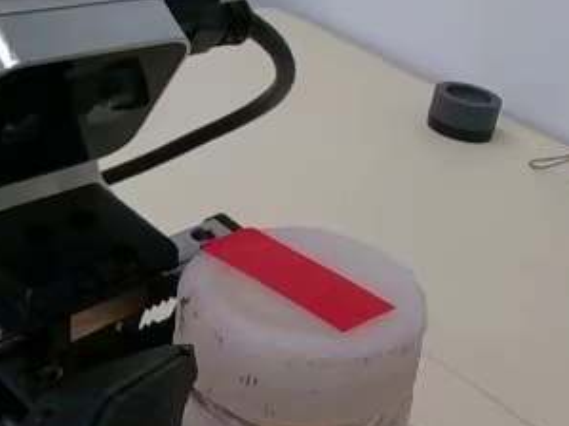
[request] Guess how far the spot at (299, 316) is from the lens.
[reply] 0.123 m
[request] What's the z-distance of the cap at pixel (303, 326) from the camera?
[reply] 0.120 m
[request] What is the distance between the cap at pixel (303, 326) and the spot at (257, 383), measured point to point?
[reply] 0.012 m
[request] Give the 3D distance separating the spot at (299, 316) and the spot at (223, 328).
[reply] 0.012 m
